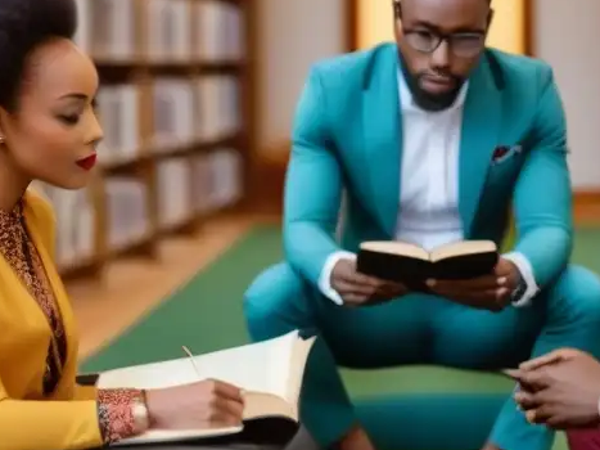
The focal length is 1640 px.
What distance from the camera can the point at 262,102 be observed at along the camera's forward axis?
10.4 m

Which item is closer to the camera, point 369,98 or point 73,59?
point 73,59

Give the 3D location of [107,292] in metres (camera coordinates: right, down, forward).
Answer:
(-0.77, 0.27, 6.68)

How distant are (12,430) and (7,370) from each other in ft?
0.38

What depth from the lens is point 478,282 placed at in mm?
2829

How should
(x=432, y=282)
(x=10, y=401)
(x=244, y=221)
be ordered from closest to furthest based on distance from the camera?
(x=10, y=401) < (x=432, y=282) < (x=244, y=221)

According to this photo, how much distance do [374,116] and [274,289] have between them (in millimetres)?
381

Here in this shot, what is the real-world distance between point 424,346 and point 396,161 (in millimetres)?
364

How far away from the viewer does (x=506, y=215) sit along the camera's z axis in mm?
3486

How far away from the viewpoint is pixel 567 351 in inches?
79.0

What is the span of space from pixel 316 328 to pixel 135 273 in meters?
4.24

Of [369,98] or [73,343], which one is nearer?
[73,343]

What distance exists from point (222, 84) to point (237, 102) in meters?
0.47

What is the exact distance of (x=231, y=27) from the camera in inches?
387

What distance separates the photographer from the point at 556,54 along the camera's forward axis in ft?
33.8

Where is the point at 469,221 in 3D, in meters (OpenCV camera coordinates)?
(0.33, -0.01, 3.17)

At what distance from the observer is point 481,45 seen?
2973 mm

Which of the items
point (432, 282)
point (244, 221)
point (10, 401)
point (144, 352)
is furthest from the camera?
point (244, 221)

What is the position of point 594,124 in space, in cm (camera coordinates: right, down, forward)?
(186, -64, 1033)

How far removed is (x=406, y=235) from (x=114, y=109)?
13.0 ft

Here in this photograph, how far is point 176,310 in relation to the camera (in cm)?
621

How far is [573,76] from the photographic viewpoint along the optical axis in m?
10.3

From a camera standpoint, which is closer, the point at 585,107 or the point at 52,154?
the point at 52,154
